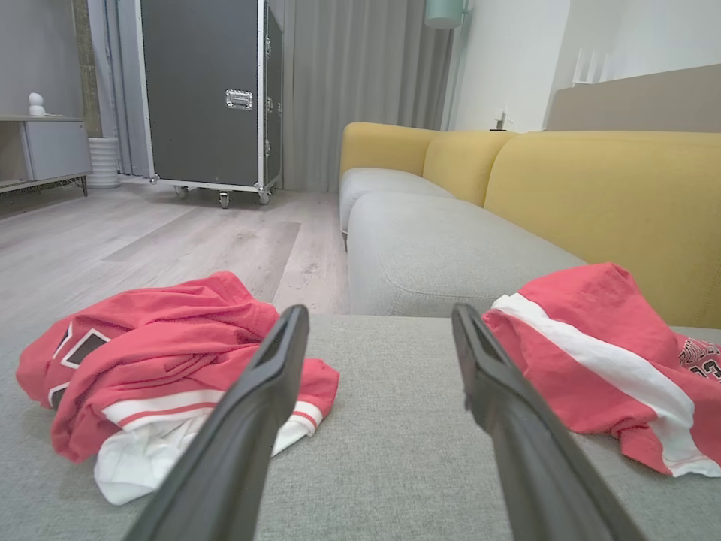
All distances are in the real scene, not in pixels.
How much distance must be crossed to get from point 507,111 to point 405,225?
1.59 m

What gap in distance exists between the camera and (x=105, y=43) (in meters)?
2.96

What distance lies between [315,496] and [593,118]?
1.73m

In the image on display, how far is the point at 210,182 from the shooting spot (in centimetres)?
246.4

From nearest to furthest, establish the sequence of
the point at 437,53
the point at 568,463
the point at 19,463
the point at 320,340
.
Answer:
the point at 568,463, the point at 19,463, the point at 320,340, the point at 437,53

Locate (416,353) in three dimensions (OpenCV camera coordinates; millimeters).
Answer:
(56, 83, 359)

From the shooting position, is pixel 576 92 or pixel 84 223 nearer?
pixel 576 92

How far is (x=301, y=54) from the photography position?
3236 millimetres

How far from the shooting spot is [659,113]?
3.693 feet

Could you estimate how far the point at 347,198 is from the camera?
6.039ft

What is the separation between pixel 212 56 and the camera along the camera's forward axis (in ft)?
7.30

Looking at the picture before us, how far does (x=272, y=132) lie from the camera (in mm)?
2717

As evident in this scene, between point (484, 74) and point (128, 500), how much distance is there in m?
2.92

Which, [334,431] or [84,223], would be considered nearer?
[334,431]

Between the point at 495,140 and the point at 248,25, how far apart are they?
1600 mm

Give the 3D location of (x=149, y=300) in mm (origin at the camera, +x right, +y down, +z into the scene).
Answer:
(-166, 24, 294)

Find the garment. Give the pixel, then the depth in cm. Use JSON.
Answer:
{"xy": [617, 361], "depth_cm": 25.7}

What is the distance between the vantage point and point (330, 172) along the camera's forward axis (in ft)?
11.68
